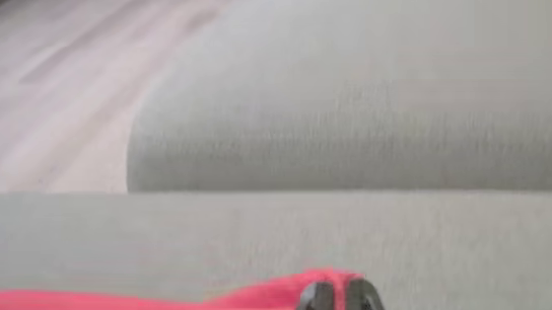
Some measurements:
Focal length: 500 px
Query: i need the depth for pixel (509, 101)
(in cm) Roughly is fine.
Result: The camera is 42 centimetres from pixel (509, 101).
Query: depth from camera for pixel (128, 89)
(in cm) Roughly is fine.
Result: About 155 centimetres from the camera.
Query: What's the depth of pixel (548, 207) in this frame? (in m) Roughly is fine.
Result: Approximately 0.28 metres.
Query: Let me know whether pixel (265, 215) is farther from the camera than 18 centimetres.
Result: yes
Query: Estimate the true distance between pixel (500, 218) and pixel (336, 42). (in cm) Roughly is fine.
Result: roughly 33 centimetres
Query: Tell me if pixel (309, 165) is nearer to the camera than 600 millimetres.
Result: yes
